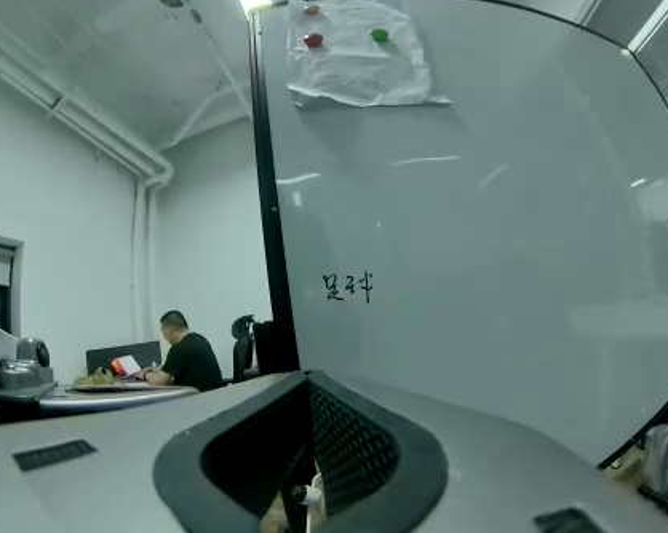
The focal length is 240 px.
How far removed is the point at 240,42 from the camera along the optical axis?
5.436 ft

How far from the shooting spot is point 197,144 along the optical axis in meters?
2.435

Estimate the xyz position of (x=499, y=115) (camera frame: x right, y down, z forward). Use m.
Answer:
(0.227, -0.201, 0.264)

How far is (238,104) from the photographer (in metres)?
2.294

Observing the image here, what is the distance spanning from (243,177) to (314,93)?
7.791 ft

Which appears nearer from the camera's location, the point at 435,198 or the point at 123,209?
the point at 435,198

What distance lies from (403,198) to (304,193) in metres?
0.104

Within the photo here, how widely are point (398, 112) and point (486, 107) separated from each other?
131 millimetres

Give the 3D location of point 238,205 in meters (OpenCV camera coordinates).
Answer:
(-0.955, -0.626, 2.282)

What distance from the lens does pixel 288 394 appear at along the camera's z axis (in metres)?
0.088

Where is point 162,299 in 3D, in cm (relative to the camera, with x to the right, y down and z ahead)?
(-176.8, 34.9, 213.5)

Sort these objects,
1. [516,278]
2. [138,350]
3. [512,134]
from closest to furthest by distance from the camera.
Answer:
1. [516,278]
2. [512,134]
3. [138,350]

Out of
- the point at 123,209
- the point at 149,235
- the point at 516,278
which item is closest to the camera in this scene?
the point at 516,278

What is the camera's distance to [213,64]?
178.3 centimetres

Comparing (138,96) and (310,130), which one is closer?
(310,130)

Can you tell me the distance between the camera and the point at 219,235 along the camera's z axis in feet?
7.325

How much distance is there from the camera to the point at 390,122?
0.854 ft

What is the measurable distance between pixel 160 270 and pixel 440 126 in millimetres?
2756

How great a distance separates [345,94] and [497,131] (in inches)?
7.91

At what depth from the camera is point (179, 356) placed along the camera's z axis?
1346 mm

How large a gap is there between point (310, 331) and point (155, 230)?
9.319ft

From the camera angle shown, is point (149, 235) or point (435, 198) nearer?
point (435, 198)

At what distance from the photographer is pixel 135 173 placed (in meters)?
2.029
